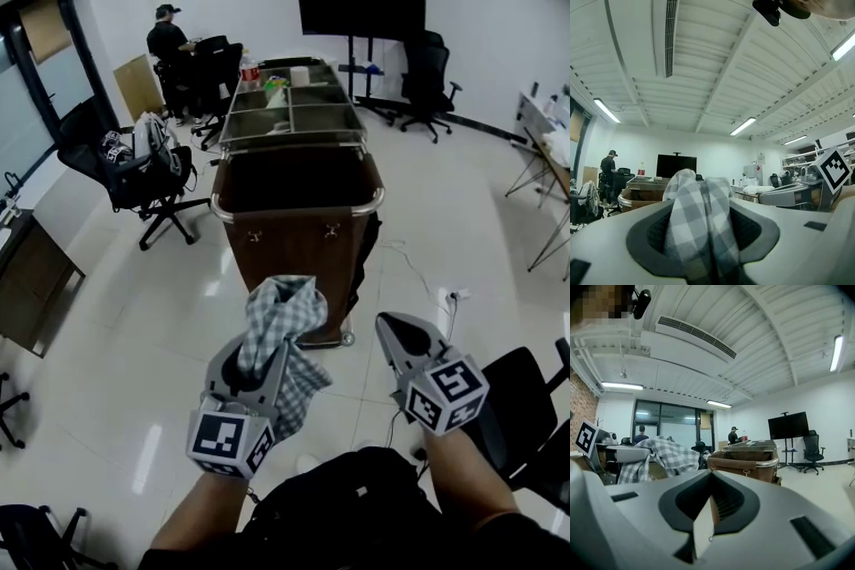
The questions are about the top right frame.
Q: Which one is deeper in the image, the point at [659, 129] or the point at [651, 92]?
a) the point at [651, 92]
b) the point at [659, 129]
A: b) the point at [659, 129]
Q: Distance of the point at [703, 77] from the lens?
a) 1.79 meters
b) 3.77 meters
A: a) 1.79 meters
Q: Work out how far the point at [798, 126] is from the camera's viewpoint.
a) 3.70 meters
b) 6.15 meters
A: a) 3.70 meters
